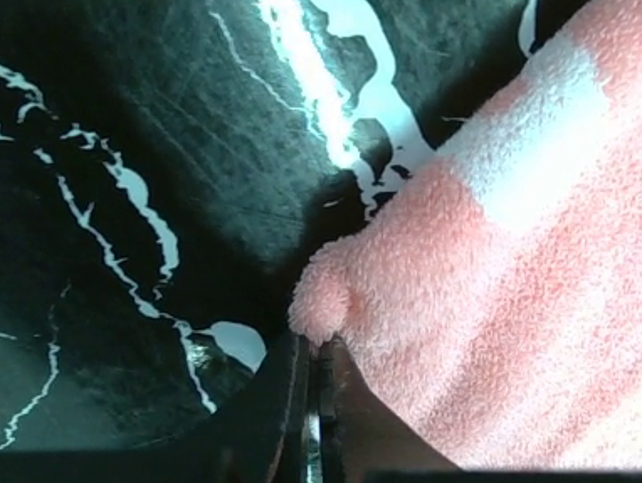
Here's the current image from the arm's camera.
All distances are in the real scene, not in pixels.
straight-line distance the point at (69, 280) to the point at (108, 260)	0.3 in
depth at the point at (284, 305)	5.8 in
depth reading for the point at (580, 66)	5.3 in
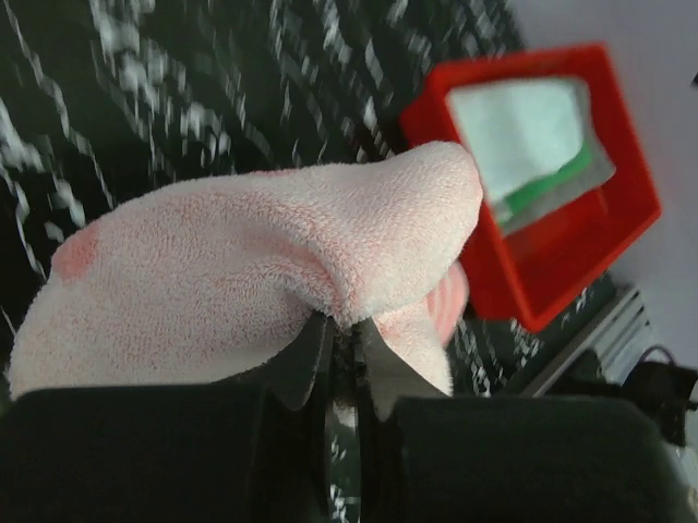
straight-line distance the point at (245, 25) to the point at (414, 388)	17.9 in
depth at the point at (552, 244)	25.4 in
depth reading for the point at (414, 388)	3.1 in
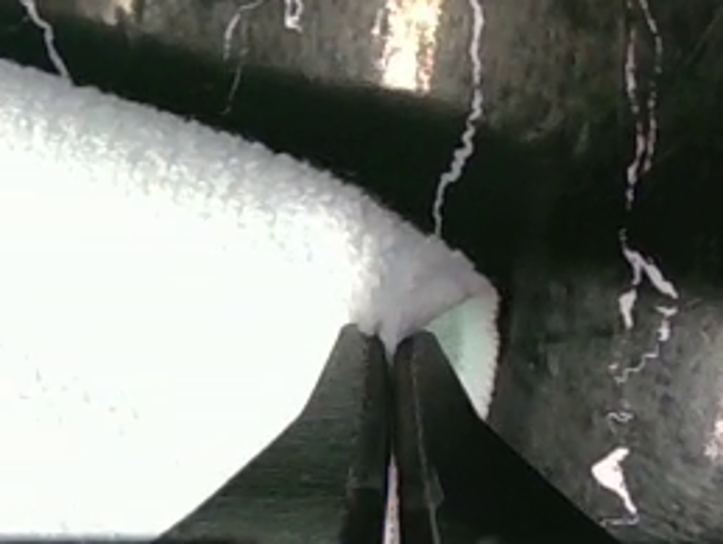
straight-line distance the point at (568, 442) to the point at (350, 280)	1.8 in
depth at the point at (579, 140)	6.0 in
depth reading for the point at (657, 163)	5.9 in
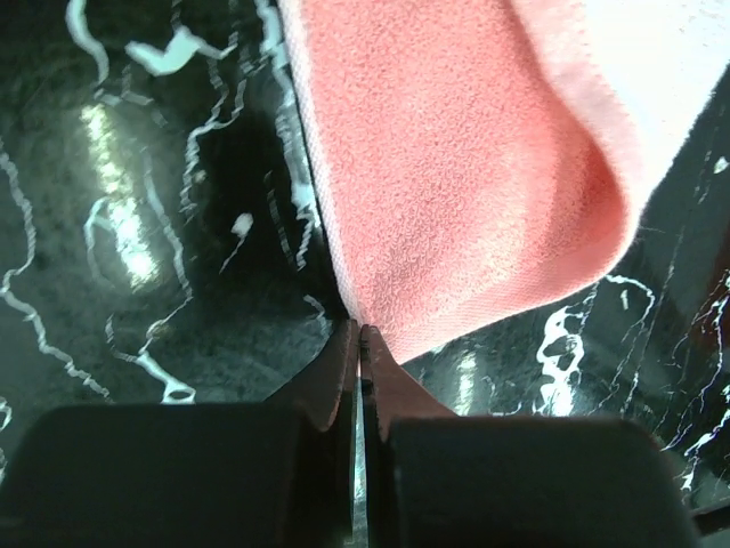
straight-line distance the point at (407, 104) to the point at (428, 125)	0.4 in
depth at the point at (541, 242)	6.3 in
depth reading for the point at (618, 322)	8.0 in
